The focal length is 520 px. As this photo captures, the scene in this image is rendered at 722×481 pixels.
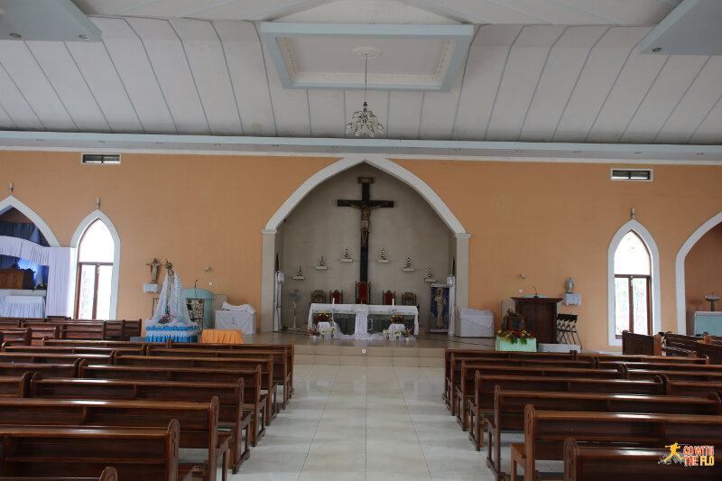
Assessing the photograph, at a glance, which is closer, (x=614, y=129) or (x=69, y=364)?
(x=69, y=364)

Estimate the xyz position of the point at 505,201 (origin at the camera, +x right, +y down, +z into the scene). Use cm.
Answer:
(369, -99, 1323)

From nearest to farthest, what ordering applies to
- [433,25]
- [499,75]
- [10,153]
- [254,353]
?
[254,353] < [433,25] < [499,75] < [10,153]

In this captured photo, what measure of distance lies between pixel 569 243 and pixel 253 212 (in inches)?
316

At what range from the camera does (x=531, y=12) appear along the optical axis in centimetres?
673

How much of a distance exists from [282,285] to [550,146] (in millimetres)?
7996

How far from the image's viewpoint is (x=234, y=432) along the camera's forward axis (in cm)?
402

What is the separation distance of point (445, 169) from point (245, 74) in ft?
17.9

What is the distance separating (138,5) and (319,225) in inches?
362

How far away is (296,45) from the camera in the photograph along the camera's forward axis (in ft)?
30.2

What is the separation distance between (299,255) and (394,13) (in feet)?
27.8

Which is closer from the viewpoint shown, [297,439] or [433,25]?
[297,439]

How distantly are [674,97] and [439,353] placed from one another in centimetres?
740

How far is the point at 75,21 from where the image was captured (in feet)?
21.7

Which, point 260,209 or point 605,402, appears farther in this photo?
point 260,209

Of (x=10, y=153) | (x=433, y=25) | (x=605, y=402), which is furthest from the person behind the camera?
(x=10, y=153)

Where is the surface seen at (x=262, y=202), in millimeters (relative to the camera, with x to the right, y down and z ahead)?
(-2520, -966, 13234)

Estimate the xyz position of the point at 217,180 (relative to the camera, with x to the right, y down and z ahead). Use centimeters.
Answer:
(-368, -155, 1327)

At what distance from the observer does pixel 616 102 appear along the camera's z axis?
11.3 metres

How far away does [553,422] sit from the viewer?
3301 millimetres

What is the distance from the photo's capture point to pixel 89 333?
868 cm

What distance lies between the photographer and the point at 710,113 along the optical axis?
1144cm

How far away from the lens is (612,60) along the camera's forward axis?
10.2 metres
